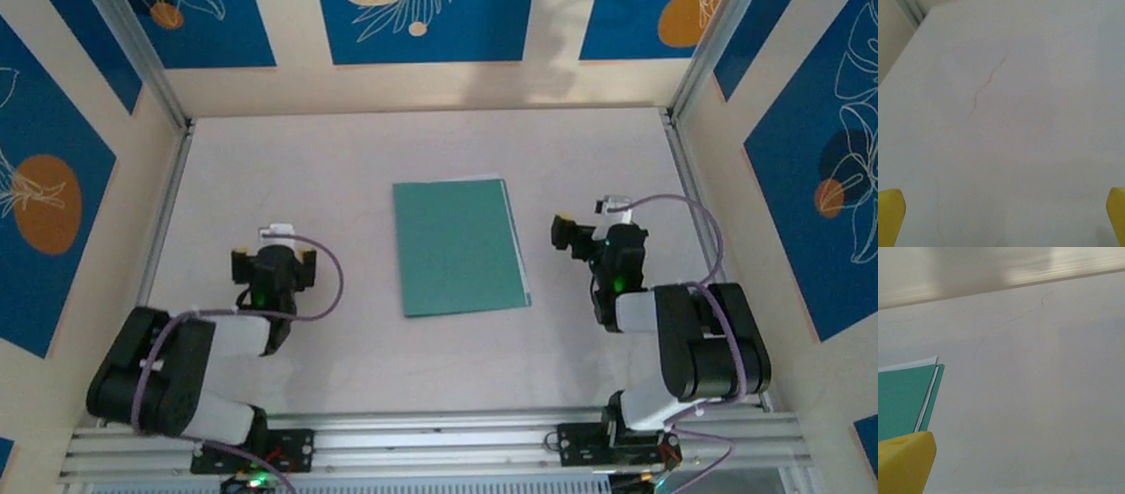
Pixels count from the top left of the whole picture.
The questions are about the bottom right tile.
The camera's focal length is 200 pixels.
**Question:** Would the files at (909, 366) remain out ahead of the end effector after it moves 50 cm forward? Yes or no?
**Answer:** no

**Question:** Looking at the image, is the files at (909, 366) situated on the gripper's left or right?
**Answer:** left

